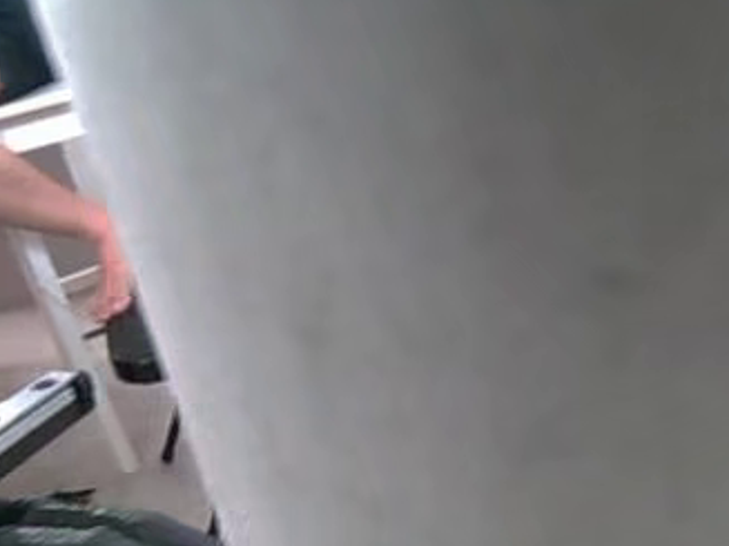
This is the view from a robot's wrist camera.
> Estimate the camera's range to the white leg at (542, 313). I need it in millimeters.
about 45 millimeters
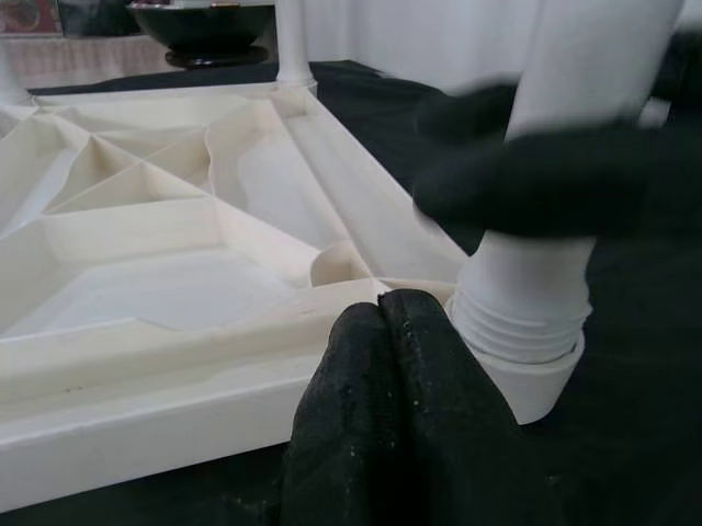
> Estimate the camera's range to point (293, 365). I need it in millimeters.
about 156 millimeters
